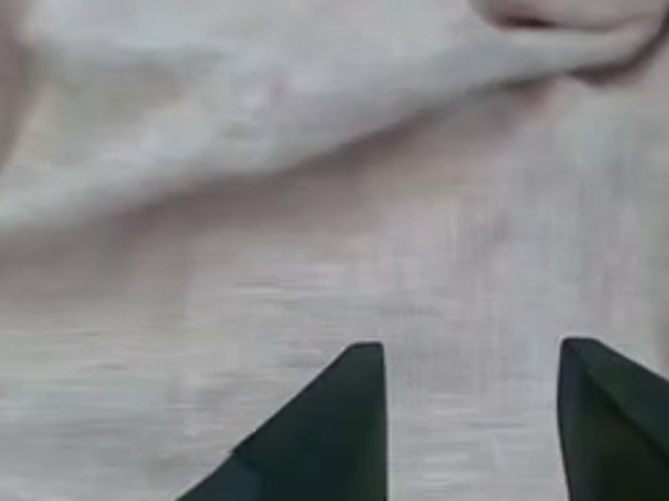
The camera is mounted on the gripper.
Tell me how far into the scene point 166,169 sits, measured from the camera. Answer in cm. 35
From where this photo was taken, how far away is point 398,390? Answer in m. 0.31
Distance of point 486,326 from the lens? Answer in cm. 32
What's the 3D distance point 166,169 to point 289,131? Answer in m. 0.05
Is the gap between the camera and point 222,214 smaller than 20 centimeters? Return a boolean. false
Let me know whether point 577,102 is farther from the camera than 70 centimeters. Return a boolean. false
